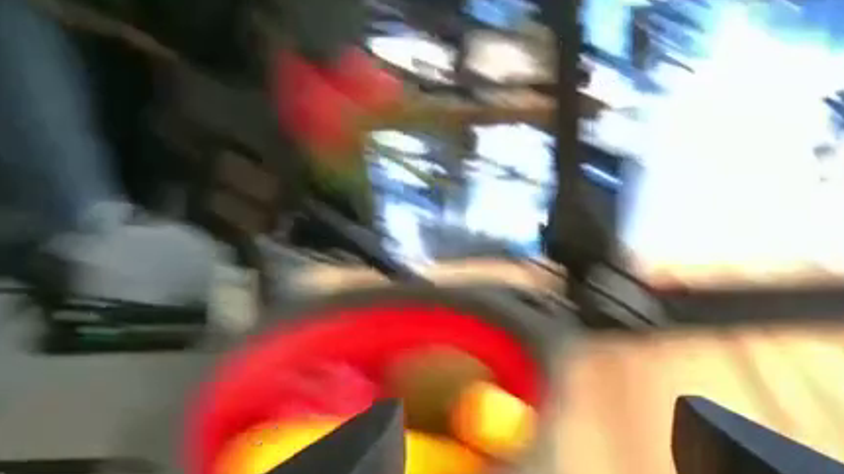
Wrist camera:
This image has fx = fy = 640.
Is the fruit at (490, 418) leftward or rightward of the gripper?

Left.

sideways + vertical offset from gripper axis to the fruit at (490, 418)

0.012 meters left, then 0.082 meters down.

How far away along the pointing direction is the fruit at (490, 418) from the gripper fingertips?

0.152 meters.

